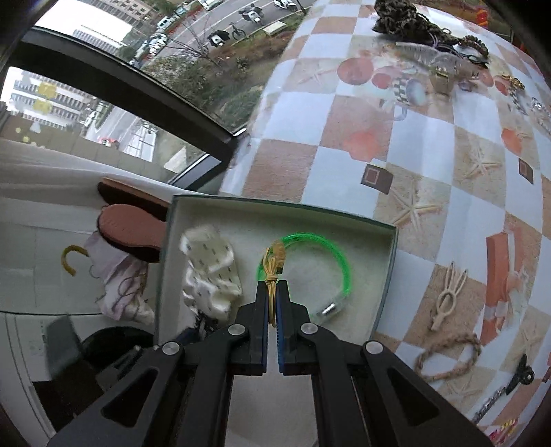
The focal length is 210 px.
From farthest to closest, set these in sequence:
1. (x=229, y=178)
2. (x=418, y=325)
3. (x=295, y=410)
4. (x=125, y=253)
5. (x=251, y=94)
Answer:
(x=251, y=94) > (x=125, y=253) > (x=229, y=178) > (x=295, y=410) > (x=418, y=325)

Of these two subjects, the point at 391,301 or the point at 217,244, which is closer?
the point at 391,301

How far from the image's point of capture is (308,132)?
0.185 meters

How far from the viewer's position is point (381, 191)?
0.495 feet

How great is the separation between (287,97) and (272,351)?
0.262 m

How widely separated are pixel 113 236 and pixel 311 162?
390 mm

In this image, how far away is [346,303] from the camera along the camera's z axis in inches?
5.98

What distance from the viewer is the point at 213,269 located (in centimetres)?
17.5

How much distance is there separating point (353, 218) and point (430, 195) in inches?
3.06

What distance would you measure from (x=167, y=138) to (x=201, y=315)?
2.453 m

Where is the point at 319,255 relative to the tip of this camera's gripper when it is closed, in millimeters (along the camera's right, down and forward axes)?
(38, -20, 36)

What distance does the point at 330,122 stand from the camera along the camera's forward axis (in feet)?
0.576

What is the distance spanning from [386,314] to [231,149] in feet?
2.343

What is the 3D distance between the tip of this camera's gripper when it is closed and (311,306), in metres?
0.052

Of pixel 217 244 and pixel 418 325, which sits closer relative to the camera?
pixel 418 325

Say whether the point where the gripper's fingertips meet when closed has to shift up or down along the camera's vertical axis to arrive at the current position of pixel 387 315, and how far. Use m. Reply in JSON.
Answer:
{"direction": "down", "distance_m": 0.026}

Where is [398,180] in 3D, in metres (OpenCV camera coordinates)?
(0.104, -0.044, 0.145)

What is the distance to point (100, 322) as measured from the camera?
1.555 ft

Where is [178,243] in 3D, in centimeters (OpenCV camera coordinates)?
(-10.3, 0.9, 22.3)

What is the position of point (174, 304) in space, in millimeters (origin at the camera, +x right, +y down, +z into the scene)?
(-116, 85, 230)

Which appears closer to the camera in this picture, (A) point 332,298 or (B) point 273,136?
(A) point 332,298

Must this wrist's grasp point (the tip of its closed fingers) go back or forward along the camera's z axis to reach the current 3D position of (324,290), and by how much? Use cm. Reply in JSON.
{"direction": "forward", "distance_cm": 3.1}

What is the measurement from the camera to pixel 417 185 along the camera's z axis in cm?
13.7

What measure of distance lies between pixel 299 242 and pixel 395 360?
124 mm

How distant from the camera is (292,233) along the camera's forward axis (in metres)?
0.175

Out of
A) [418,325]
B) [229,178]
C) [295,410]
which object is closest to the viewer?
[418,325]

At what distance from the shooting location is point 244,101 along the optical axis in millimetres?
1395
